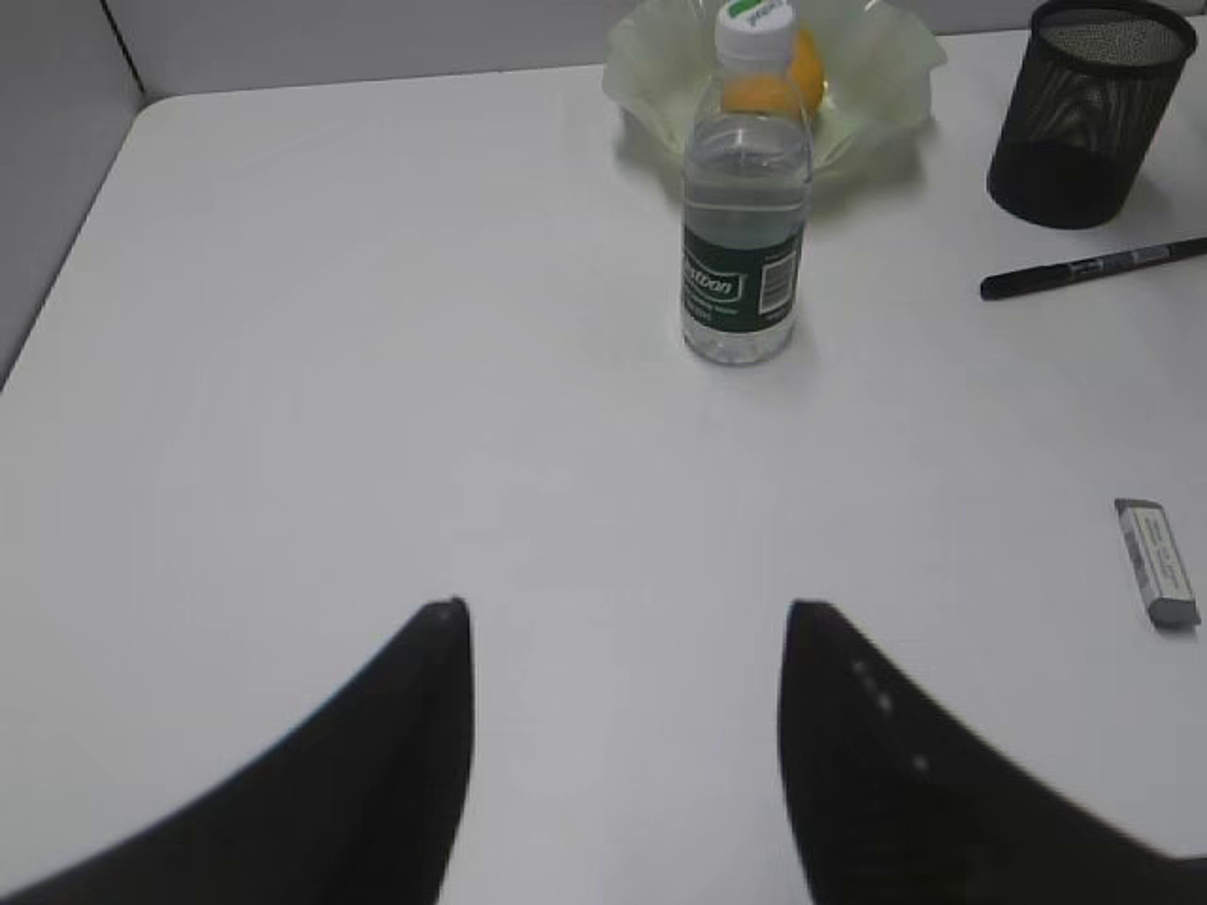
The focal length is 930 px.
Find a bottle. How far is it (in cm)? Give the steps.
Pixel: (747, 161)
Edges: (684, 180), (809, 183)
Span in the image = √((809 - 684)² + (183 - 180)²) = 125 px
Physical span ≈ 5.4 cm
Depth = focal length · physical span / span in the image = 930 · 5.4 / 125 = 40.2 cm
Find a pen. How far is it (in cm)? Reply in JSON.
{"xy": [1011, 283], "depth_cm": 49.7}
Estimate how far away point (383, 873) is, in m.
0.081
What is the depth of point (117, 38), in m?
0.633
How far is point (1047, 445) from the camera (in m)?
0.433
